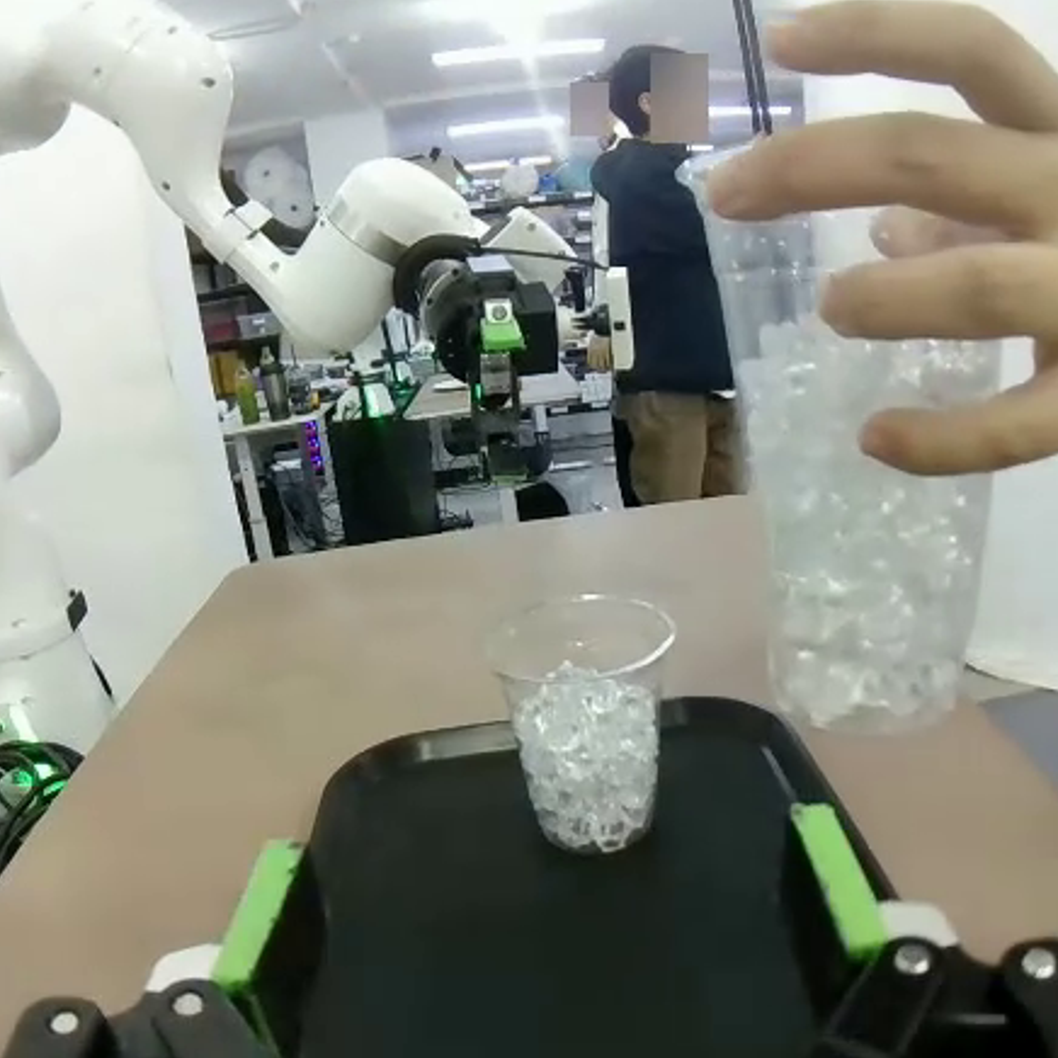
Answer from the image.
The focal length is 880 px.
The black tray seen at column 435, row 930 has a depth from the camera of 14.2 inches.
To fit around the small iced cup seen at column 583, row 721, the fingers should spread 2.6 inches.
As far as I can tell, the small iced cup seen at column 583, row 721 is 14.9 inches from the camera.
The estimated length of the small iced cup seen at column 583, row 721 is 4.8 inches.
